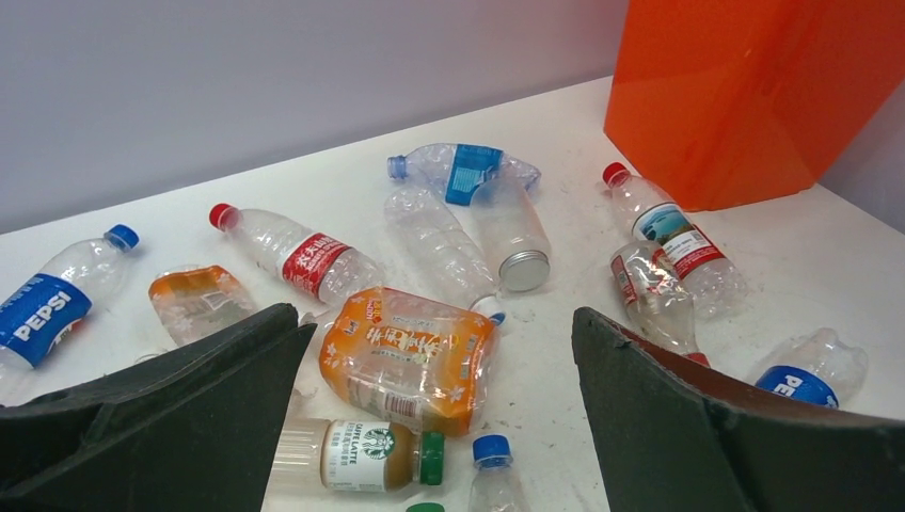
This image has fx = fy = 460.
(1) When the gripper slides sideways to push the bottle at (651, 216), which side of the gripper trails, right or left, from the camera's view? Format: JSON
Solution: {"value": "left"}
(2) In the camera image, which one lacks the other on its left side: the bottle at (651, 216) or the cap at (431, 437)? Format: JSON
Solution: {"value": "the cap"}
